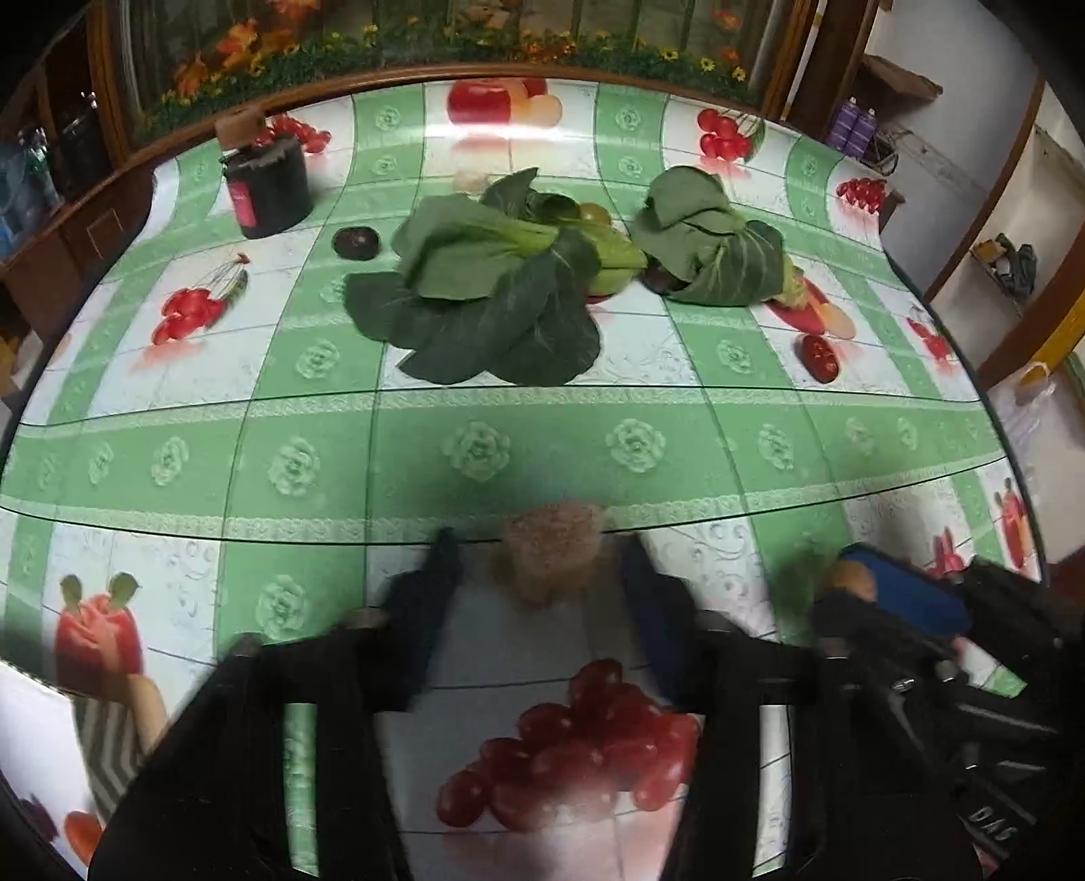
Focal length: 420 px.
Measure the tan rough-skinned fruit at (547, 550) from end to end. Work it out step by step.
Physical span: about 3.0 cm
Endpoints: (544, 504), (552, 603)
Apparent span = sqrt((552 - 544)^2 + (603 - 504)^2) = 99 px
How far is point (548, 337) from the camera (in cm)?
17.5
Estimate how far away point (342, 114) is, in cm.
23.5
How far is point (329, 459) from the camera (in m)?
0.140
